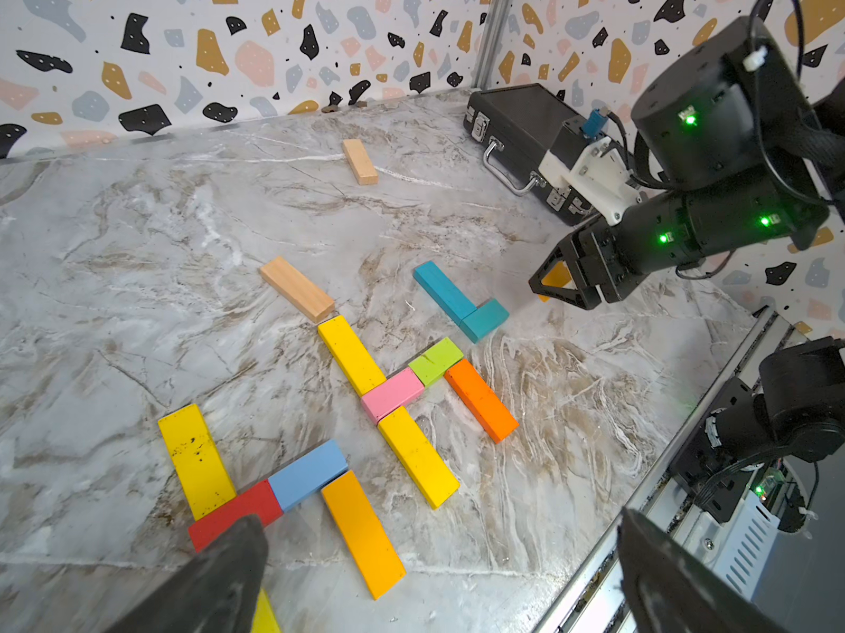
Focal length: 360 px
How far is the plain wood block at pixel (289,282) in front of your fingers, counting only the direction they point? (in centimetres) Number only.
31.7
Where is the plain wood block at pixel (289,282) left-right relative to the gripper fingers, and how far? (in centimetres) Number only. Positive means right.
-16.9
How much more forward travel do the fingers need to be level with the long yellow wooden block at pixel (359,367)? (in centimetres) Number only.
24.6
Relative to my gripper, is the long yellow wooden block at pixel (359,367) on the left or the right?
left
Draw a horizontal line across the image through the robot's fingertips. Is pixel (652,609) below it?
yes
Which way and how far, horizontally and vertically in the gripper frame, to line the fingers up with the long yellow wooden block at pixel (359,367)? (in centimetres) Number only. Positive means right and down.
[-8.2, 11.0]
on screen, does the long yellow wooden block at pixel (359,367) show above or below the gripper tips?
above
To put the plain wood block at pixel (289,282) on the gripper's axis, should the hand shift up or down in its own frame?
down
